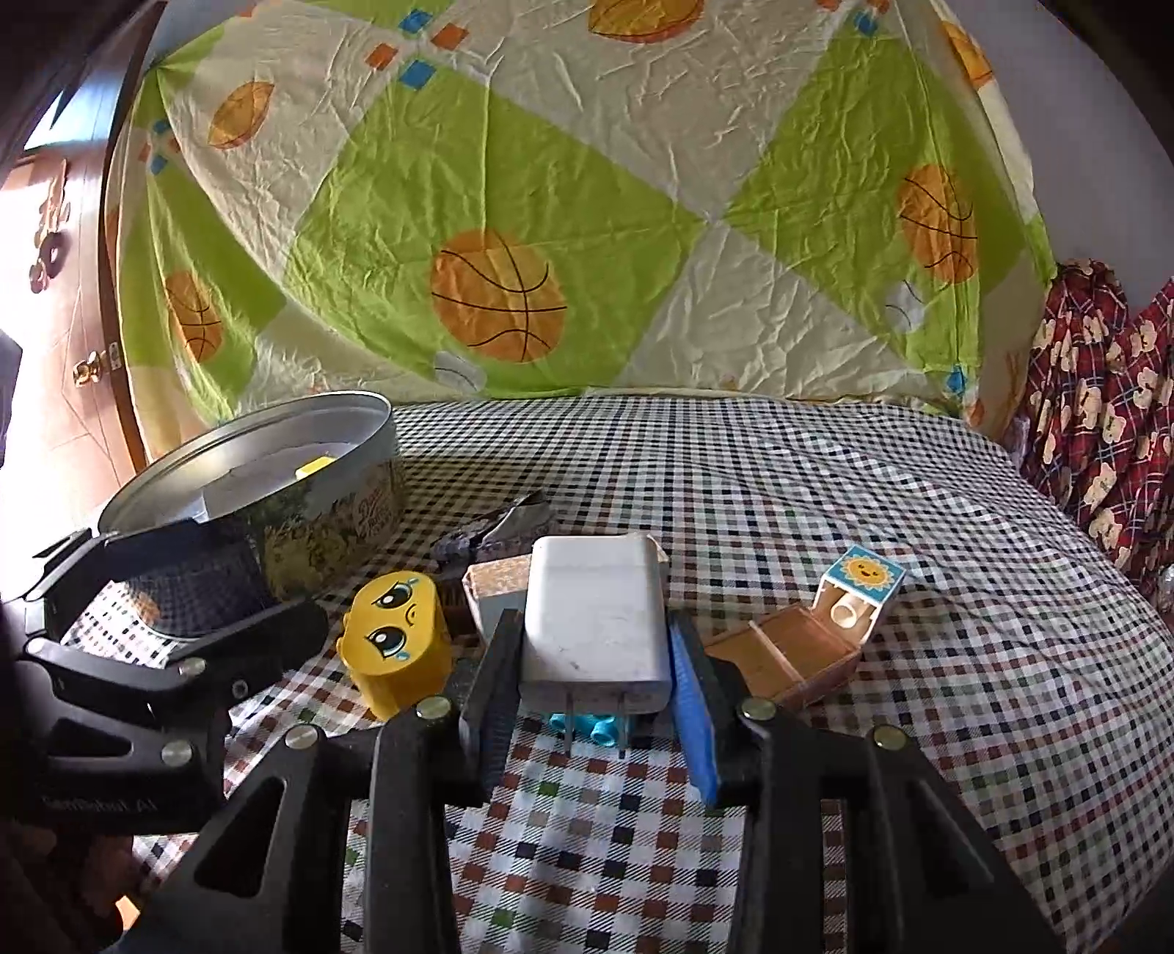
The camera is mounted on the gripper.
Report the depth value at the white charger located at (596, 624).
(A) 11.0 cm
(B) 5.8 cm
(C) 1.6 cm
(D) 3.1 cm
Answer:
(A)
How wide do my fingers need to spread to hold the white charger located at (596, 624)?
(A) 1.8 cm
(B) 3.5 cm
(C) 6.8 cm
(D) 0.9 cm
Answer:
(B)
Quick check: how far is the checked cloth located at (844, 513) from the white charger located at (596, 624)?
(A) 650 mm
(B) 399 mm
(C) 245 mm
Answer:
(C)
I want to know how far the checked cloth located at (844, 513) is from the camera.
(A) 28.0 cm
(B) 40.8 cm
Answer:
(A)
